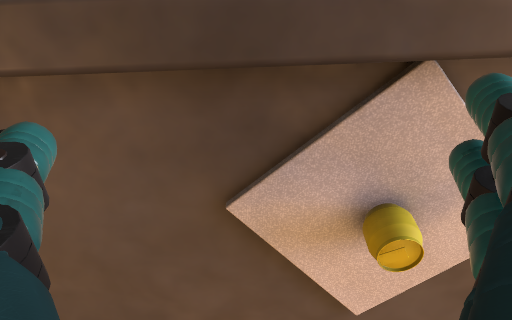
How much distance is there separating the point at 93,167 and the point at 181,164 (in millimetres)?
82

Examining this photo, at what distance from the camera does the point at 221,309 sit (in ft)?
1.526

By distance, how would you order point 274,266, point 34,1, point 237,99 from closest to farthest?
1. point 34,1
2. point 237,99
3. point 274,266

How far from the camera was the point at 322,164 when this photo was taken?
1.125ft

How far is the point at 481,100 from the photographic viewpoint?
111mm

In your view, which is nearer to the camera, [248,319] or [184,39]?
[184,39]

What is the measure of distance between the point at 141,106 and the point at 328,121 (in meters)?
0.159

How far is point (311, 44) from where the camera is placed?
26.2 cm

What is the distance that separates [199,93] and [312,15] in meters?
0.113

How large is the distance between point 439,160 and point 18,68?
34.1 centimetres

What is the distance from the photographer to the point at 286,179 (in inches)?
13.84

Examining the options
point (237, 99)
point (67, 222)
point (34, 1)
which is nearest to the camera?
point (34, 1)

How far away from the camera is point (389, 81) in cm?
30.9

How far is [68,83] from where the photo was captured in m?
0.314

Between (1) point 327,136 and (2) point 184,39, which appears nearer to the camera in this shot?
(2) point 184,39

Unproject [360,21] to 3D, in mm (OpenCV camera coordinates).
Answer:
(68, -91, 254)

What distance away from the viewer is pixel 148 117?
330 mm

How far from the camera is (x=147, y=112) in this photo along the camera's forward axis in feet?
1.074

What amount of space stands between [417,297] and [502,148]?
422 mm

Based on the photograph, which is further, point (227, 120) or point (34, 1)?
point (227, 120)

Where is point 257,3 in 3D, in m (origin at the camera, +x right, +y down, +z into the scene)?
(0.001, -0.100, 0.248)

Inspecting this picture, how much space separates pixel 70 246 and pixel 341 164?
0.294 metres

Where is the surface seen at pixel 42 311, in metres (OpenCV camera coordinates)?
(-0.037, 0.026, 0.067)
